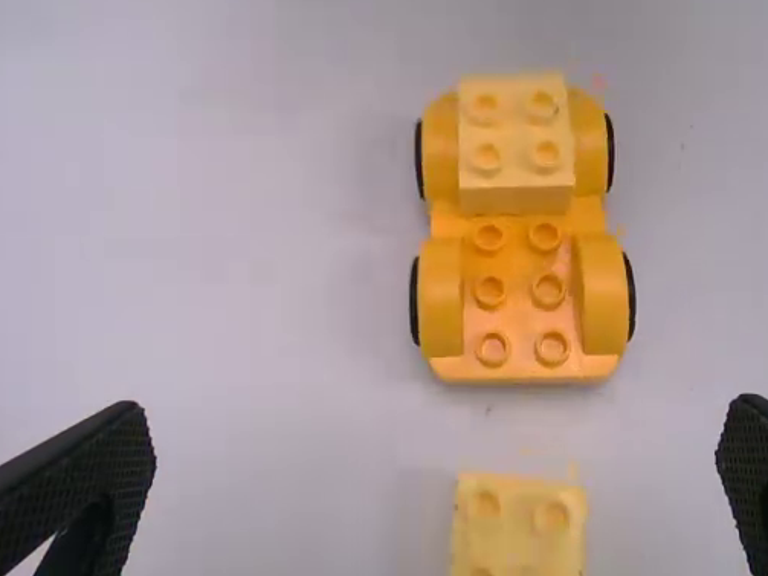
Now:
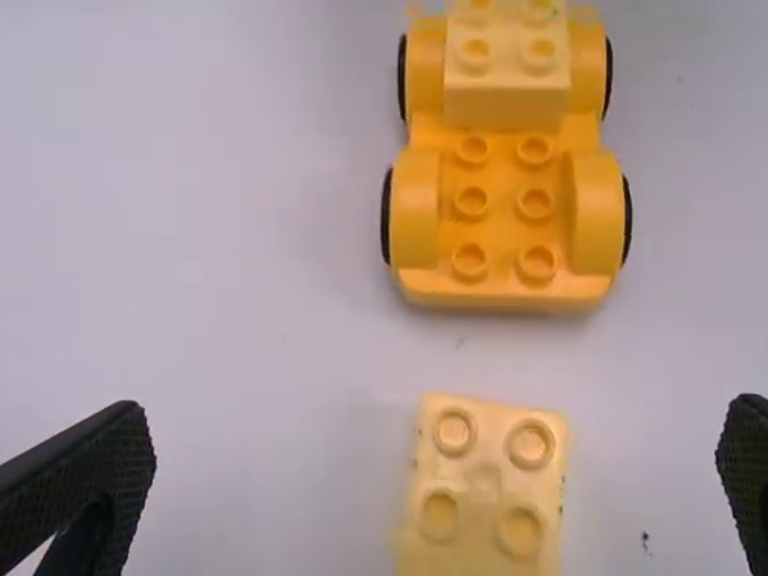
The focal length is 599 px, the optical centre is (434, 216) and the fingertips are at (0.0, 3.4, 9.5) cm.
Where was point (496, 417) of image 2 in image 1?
[524, 496]
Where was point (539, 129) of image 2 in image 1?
[548, 213]
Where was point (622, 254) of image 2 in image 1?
[628, 332]
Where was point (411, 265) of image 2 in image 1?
[440, 353]
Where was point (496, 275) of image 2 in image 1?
[517, 359]
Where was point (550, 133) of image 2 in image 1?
[558, 216]
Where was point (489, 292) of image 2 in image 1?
[511, 375]
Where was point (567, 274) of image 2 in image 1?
[580, 353]
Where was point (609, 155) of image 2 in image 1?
[613, 240]
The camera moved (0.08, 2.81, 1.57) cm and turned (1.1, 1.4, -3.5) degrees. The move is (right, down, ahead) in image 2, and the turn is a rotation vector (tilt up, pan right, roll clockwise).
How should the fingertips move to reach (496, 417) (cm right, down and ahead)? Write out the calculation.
Same point in image 1: (524, 496)
Lens distortion: small
With the camera's turn undone = (524, 496) rotated by (-1.1, -1.4, 3.5) degrees = (492, 514)
Shift in y = 514 − 417 = 97 px
Pixels from centre = 514 − 216 = 298 px
Depth = (focal length × move down − pixels from centre × move ahead) / shift = (599 × 2.81 − 298 × 1.57) / 97 = (1683.19 − 467.86) / 97 = 1215.33 / 97 = 12.5 cm
Right of the camera = (x − centre x) × depth / focal length = (496 − 434) × 12.5 / 599 = 1.3 cm
Down from the camera = (y − centre y) × depth / focal length = (417 − 216) × 12.5 / 599 = 4.2 cm
Offset = (right, down, depth) − fingertips = (1.3, 4.2, 12.5) − (0.0, 3.4, 9.5) = (1.3, 0.8, 3.0) cm
Between the fingers? no
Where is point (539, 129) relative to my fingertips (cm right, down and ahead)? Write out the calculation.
Same point in image 1: (548, 213)
Lens distortion: small
With the camera's turn undone = (548, 213) rotated by (-1.1, -1.4, 3.5) degrees = (533, 231)
Shift in y = 231 − 129 = 102 px
Pixels from centre = 231 − 216 = 15 px
Depth = (focal length × move down − pixels from centre × move ahead) / shift = (599 × 2.81 − 15 × 1.57) / 102 = (1683.19 − 23.55) / 102 = 1659.64 / 102 = 16.3 cm
Right of the camera = (x − centre x) × depth / focal length = (539 − 434) × 16.3 / 599 = 2.9 cm
Down from the camera = (y − centre y) × depth / focal length = (129 − 216) × 16.3 / 599 = -2.4 cm
Offset = (right, down, depth) − fingertips = (2.9, -2.4, 16.3) − (0.0, 3.4, 9.5) = (2.9, -5.8, 6.8) cm
Between the fingers? no
